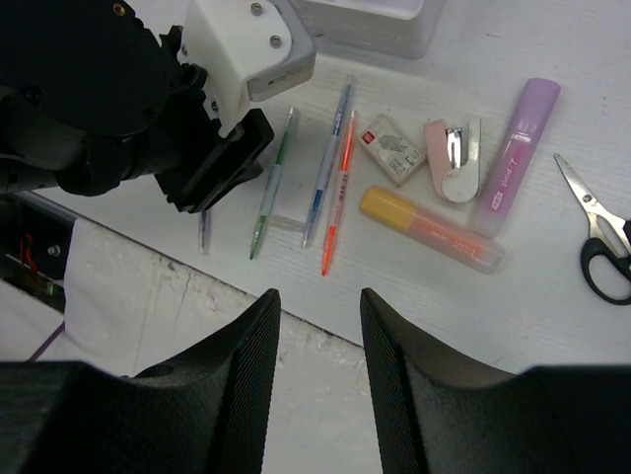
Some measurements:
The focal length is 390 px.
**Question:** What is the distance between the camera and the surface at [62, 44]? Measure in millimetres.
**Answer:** 130 millimetres

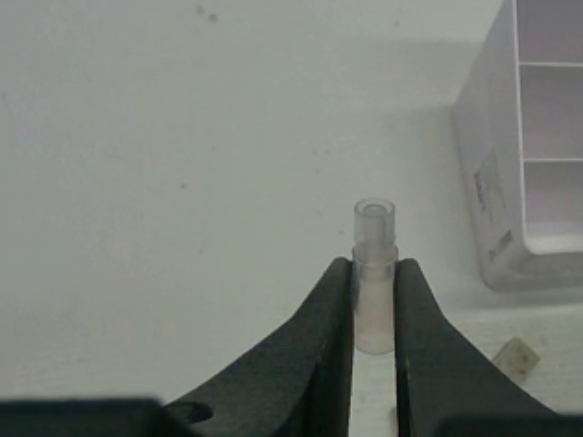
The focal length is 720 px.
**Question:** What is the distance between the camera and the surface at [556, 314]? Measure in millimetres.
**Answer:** 445 millimetres

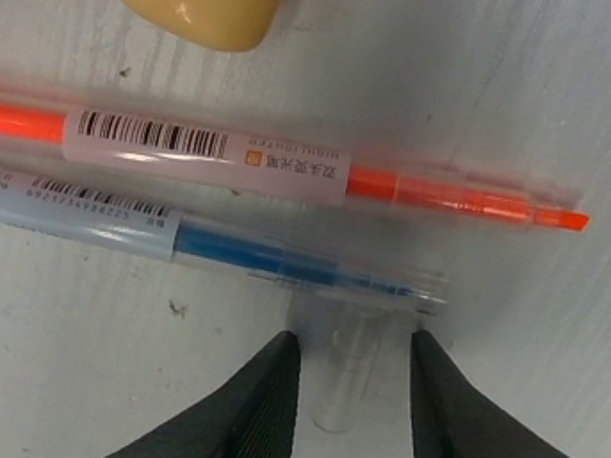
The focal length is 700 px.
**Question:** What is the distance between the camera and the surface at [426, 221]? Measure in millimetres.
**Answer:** 131 millimetres

